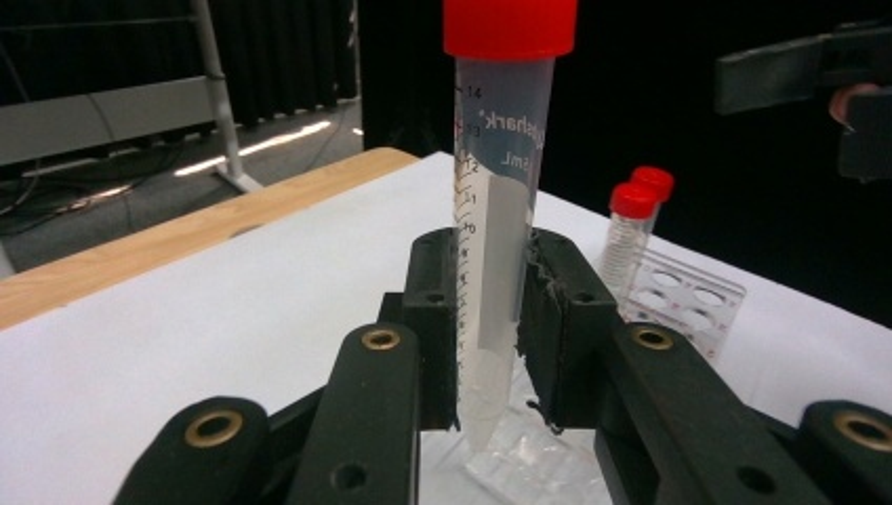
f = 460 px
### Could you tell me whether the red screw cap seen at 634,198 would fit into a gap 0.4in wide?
no

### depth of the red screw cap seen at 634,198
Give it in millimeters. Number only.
223

